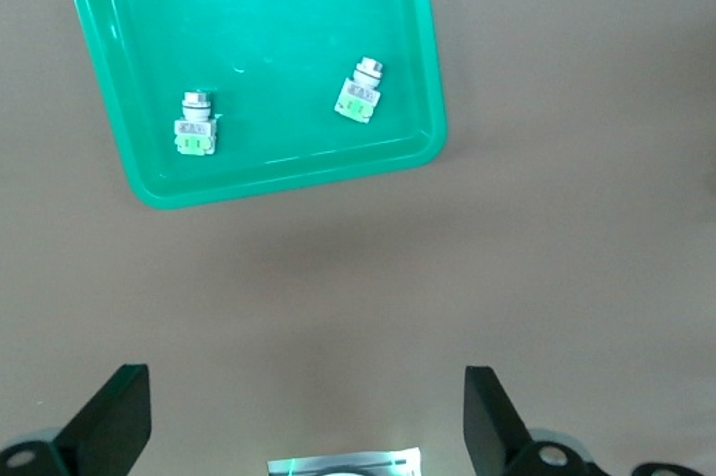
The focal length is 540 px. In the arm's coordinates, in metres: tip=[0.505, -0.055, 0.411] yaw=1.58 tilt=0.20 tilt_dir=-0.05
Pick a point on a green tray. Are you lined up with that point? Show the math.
Green tray: pixel (254, 8)
Where the gripper would land: (337, 122)
Error right in the picture ≈ -0.081 m
Error up in the picture ≈ 0.117 m
Picture right, in the arm's axes = (cos(yaw), sin(yaw)) = (cos(1.58), sin(1.58)) = (-0.009, 1.000)
Picture up, in the arm's axes = (-sin(yaw), cos(yaw)) = (-1.000, -0.009)
Move = error right × picture right + error up × picture up = -0.081 × (-0.009, 1.000) + 0.117 × (-1.000, -0.009) = (-0.116, -0.082) m
Goal = tip + move = (0.505, -0.055) + (-0.116, -0.082) = (0.389, -0.137) m
Length of the move = √((-0.116)² + (-0.082)²) = 0.142 m
Lined up (within 0.02 m)? 0.142 ≥ 0.02, so no
